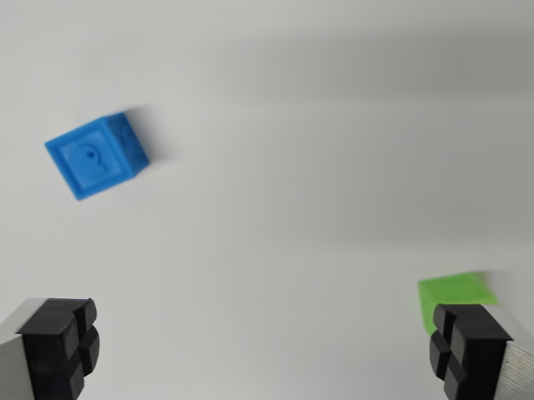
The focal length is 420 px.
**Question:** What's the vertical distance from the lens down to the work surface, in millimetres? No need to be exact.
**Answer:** 395 mm

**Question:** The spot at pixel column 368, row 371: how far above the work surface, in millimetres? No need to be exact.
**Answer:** 0 mm

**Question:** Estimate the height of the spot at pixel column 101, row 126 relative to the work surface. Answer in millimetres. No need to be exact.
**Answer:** 51 mm

